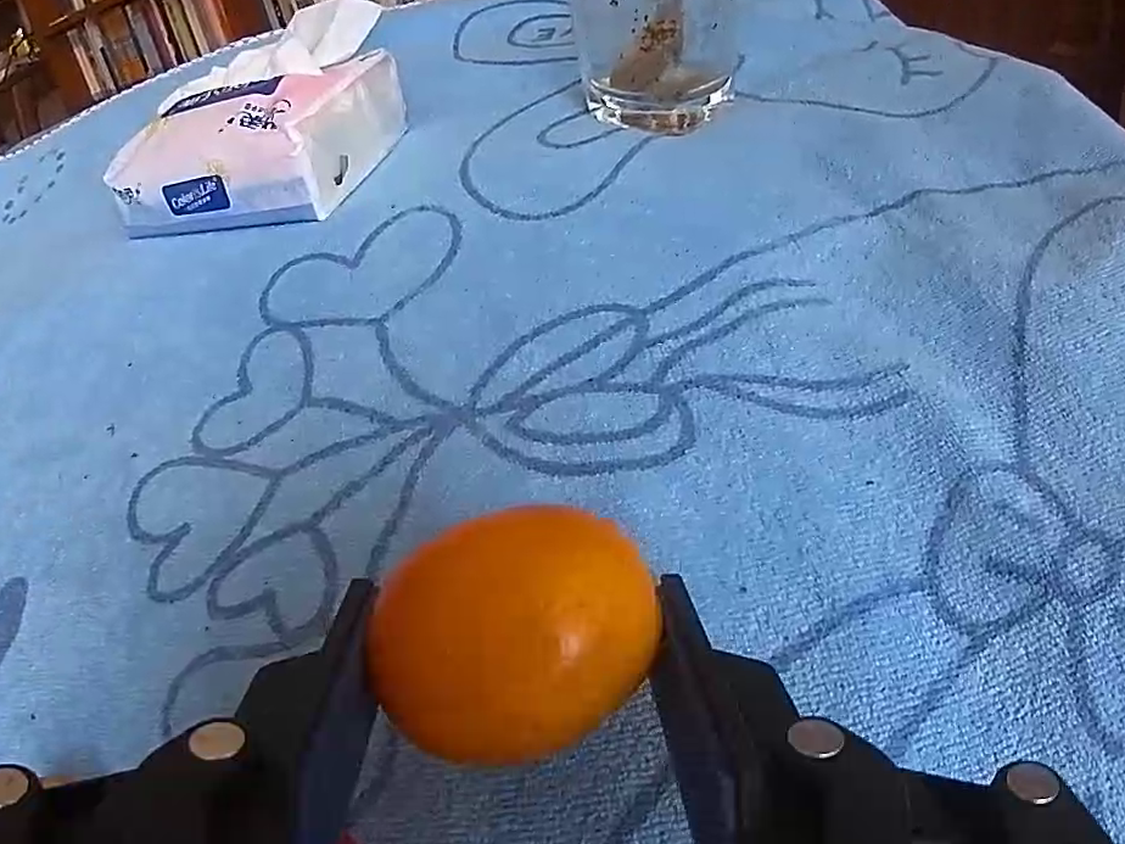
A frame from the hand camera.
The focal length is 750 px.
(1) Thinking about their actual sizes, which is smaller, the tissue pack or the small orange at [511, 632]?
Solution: small orange
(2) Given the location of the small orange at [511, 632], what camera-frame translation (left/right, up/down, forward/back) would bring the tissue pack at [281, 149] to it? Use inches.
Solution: 3.6 right, then 5.1 down, then 7.1 back
